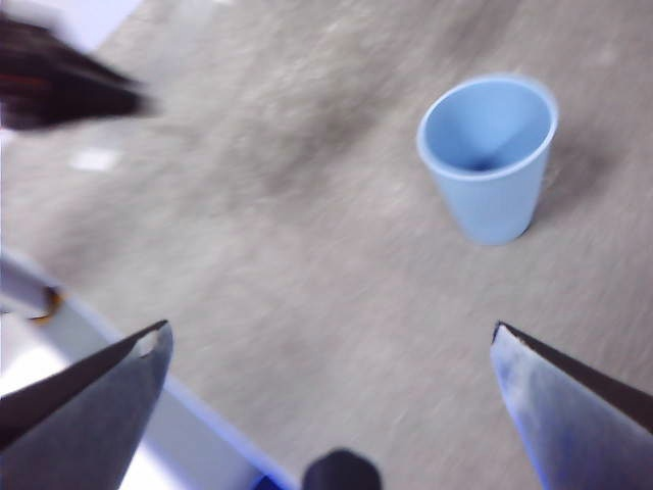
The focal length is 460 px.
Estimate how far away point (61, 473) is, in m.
0.071
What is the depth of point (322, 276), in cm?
40.5
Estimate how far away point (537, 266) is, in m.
0.342
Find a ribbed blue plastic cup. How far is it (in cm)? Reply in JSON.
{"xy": [486, 133], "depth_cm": 33.5}
